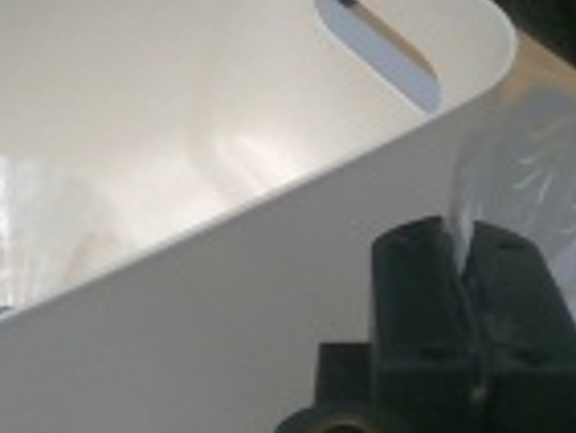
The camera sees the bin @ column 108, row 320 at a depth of 21.9 cm.
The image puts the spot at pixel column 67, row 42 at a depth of 38.1 cm.
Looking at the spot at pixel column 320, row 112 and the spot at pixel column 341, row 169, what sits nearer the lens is the spot at pixel column 341, row 169.
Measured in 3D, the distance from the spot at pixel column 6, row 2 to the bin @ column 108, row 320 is 18.6 cm.
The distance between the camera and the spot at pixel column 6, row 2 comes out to 35.6 cm.
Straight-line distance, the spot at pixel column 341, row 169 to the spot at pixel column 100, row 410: 9.2 cm.
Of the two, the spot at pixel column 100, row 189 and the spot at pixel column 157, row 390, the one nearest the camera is the spot at pixel column 157, row 390.
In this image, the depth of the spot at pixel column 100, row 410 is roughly 24.4 cm.
